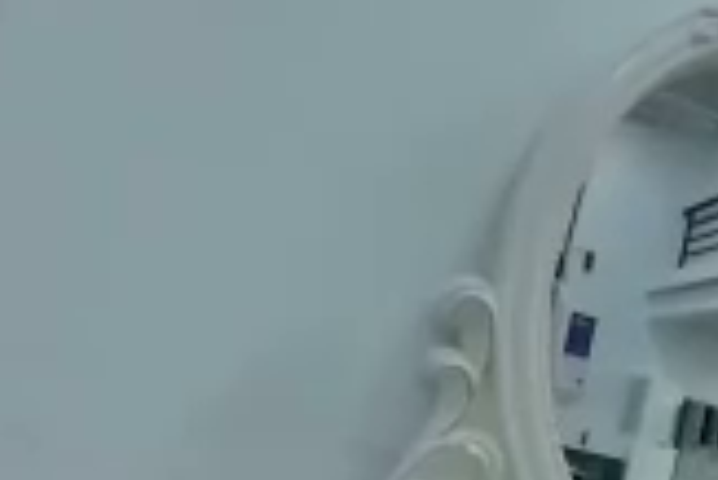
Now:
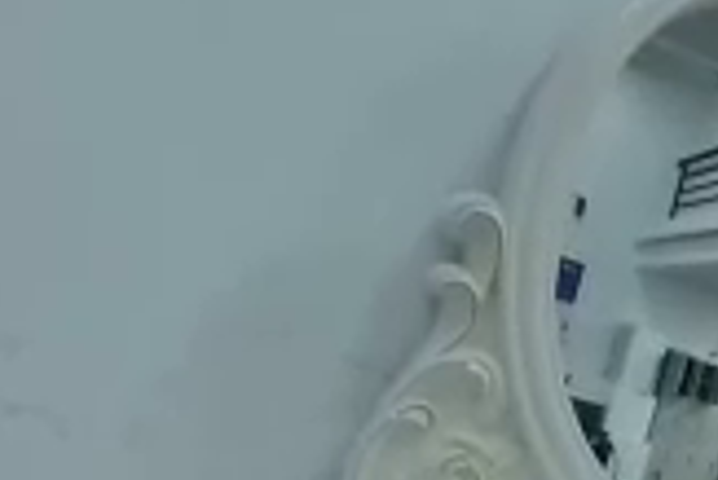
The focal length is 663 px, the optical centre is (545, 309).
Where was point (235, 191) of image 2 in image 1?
[233, 284]
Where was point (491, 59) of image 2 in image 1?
[476, 141]
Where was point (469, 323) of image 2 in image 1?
[466, 405]
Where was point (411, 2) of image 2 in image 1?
[396, 89]
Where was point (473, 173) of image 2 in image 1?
[465, 255]
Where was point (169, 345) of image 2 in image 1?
[174, 436]
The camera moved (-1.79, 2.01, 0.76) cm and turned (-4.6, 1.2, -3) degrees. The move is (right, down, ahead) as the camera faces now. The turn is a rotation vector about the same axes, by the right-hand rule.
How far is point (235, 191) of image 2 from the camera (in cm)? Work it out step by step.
Match in image 1: (233, 284)
Lens distortion: too large to triangulate
Depth by eye ~ 53.8 cm
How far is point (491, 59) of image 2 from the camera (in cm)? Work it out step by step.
Match in image 1: (476, 141)
Lens distortion: too large to triangulate
Depth by eye ~ 59.7 cm
